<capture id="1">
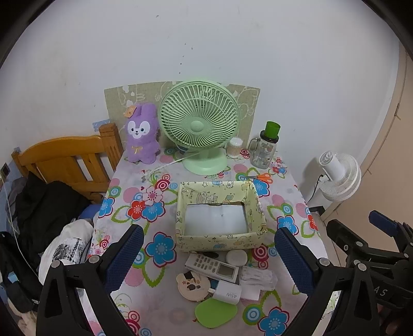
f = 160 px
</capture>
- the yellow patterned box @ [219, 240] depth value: 309 mm
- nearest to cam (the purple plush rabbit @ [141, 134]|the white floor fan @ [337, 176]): the purple plush rabbit
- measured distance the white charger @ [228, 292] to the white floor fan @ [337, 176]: 770 mm
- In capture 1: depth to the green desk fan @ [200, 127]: 378 mm
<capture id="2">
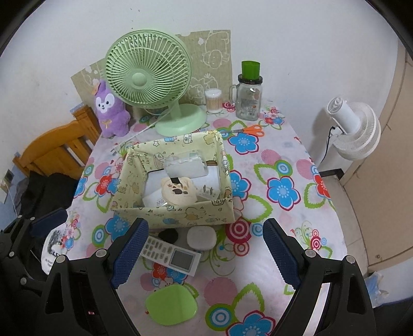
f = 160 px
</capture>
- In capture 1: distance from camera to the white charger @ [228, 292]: 272 mm
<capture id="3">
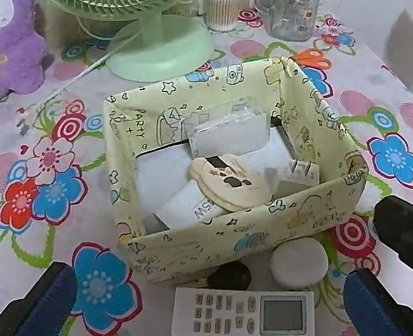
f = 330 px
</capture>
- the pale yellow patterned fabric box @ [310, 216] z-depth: 248 mm
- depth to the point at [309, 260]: 275 mm
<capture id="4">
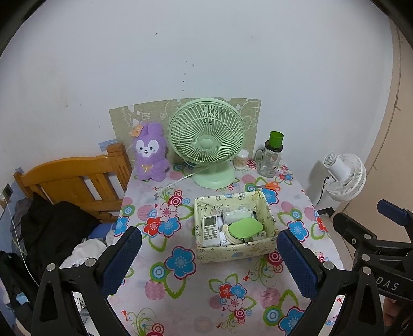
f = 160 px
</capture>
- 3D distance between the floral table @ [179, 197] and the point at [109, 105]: 447 mm
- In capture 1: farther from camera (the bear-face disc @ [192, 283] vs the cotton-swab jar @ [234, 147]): the cotton-swab jar
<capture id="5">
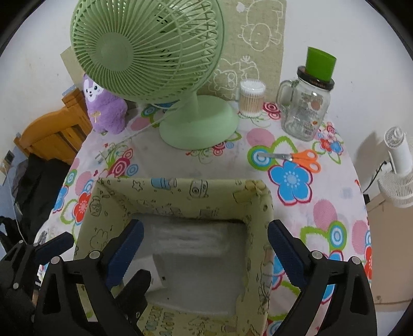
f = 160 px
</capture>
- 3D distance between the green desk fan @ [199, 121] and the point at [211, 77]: 136 mm
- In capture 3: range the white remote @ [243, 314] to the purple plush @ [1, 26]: 474 mm
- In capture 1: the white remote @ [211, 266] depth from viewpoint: 323 mm
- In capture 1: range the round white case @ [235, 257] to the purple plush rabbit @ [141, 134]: 486 mm
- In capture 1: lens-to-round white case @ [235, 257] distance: 347 mm
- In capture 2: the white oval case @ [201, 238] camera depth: 266 mm
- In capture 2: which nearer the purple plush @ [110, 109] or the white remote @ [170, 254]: the white remote
